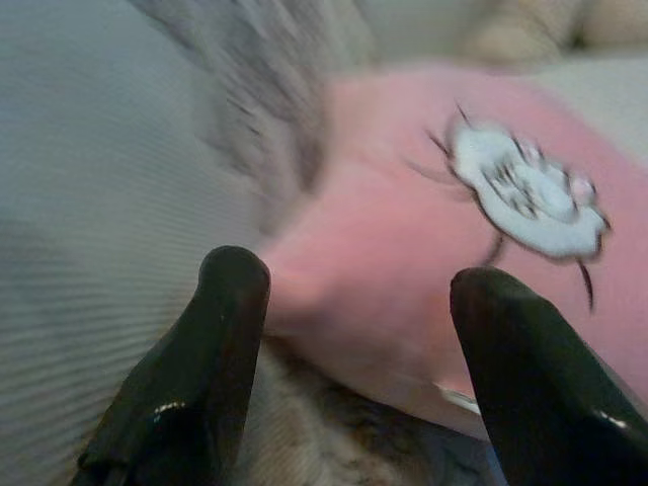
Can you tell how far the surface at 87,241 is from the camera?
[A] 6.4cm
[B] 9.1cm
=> B
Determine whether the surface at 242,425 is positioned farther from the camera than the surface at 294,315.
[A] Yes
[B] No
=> B
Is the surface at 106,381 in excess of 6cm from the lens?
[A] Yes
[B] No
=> A
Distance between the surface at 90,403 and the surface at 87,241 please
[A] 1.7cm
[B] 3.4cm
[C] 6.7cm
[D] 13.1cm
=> B
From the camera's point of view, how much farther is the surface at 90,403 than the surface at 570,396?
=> 2.0cm
